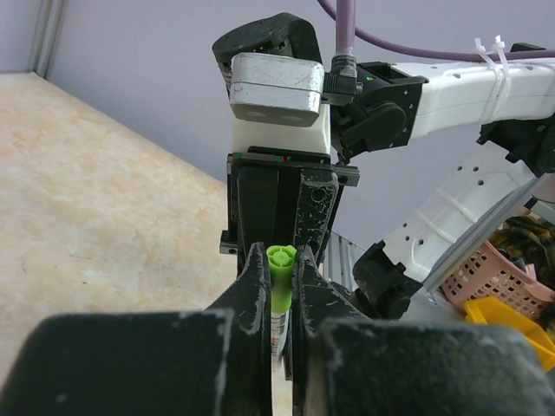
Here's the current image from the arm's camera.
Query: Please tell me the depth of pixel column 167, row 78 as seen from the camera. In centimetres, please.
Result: 71.5
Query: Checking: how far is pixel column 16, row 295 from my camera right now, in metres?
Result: 0.319
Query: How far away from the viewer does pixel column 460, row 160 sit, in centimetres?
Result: 72.6
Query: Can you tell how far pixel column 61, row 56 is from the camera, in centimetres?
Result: 72.4
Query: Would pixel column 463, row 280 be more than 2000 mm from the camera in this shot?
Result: No.
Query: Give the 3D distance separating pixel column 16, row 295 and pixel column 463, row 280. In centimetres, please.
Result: 87.1
